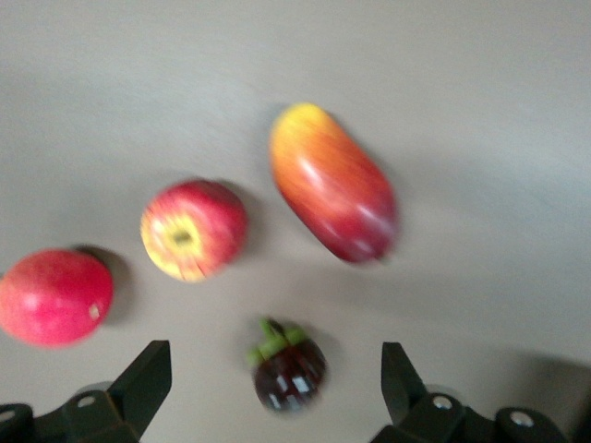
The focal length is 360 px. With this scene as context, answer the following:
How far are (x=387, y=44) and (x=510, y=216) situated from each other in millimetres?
160

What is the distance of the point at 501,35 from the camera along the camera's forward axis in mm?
248

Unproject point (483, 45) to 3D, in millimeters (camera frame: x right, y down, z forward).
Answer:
(131, -127, 251)

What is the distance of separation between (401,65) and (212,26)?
0.142 meters

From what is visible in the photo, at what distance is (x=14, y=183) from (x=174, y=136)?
0.494 feet

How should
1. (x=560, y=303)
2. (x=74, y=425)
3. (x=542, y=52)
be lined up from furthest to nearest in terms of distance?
1. (x=560, y=303)
2. (x=542, y=52)
3. (x=74, y=425)

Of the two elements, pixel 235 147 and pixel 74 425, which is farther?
pixel 235 147

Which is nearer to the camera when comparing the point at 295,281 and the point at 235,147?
the point at 235,147

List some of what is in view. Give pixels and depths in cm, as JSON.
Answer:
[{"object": "oblong red-orange mango", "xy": [332, 196], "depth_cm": 22.7}, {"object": "apple", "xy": [192, 229], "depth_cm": 23.2}, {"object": "plain red round fruit", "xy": [54, 295], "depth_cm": 25.7}, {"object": "mangosteen", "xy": [289, 366], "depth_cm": 26.9}]

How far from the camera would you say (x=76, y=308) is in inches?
10.47

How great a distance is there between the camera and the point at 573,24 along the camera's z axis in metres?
0.243

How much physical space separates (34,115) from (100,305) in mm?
163

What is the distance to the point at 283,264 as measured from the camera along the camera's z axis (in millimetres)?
300

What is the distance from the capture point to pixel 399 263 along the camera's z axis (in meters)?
0.291

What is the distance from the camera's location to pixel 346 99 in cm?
26.7

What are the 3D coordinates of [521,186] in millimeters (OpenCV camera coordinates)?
(169, -29, 269)

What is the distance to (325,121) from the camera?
0.772ft

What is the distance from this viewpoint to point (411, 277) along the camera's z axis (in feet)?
0.962
